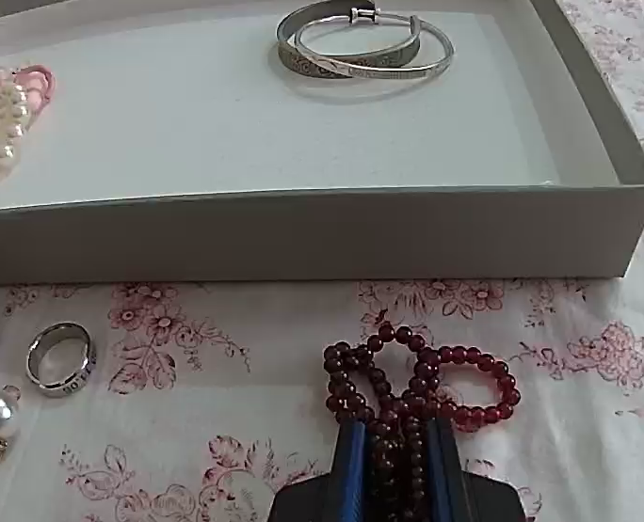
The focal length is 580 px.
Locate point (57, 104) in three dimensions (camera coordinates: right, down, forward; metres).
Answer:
(-0.125, -0.074, 0.247)

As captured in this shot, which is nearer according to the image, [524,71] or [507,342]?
[507,342]

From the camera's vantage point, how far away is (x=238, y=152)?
0.668 feet

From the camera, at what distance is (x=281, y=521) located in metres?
0.09

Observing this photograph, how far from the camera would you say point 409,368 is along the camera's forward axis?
139mm

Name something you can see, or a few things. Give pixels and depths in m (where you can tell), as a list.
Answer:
- dark red bead strand [419, 372]
- grey tray [210, 245]: 0.149 m

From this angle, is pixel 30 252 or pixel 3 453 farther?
pixel 30 252

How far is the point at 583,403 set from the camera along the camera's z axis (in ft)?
0.42

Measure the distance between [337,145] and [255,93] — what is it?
0.05 m

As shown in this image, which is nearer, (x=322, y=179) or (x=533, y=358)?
(x=533, y=358)

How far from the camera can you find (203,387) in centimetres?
14.2

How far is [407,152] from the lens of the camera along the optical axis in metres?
0.19

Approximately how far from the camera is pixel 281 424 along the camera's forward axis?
0.13 metres

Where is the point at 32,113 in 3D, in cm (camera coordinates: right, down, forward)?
(-13.4, -6.8, 23.7)

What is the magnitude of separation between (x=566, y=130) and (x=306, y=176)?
0.09 meters

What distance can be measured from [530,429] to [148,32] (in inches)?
10.54

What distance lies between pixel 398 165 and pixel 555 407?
97 millimetres

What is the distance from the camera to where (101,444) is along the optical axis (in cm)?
13.2
